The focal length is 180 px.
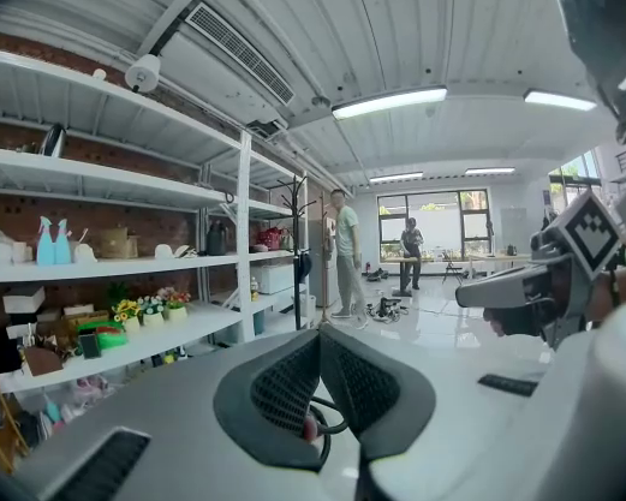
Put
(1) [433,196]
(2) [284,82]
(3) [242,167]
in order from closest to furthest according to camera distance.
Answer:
(3) [242,167], (2) [284,82], (1) [433,196]

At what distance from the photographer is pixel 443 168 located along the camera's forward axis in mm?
3807

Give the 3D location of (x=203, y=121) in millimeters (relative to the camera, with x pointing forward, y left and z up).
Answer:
(1446, 1129, 1308)

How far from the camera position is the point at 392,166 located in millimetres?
3318

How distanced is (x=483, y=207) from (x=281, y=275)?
6.153 metres

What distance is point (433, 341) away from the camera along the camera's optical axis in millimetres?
1617

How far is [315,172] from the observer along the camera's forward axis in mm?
3277

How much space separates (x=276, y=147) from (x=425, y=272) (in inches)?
199.35

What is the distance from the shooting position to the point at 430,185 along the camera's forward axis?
4623 mm

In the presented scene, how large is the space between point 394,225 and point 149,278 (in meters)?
5.659

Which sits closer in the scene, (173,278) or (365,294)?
(173,278)

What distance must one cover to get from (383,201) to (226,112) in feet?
16.110

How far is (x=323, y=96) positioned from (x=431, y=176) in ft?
14.718

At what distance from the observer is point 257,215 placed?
207.7cm

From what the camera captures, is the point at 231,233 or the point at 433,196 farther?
the point at 433,196

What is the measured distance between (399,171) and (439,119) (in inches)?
82.29

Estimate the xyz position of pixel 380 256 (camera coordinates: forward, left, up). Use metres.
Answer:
(5.369, -2.066, -0.195)

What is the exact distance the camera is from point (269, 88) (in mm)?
1300

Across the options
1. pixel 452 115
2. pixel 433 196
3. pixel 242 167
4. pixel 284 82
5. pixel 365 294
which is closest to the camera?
pixel 242 167

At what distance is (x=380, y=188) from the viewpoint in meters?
5.227

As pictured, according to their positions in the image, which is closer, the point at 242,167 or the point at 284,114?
the point at 242,167

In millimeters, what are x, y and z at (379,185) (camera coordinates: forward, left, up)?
(5238, -2058, 2014)

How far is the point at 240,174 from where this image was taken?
47.58 inches
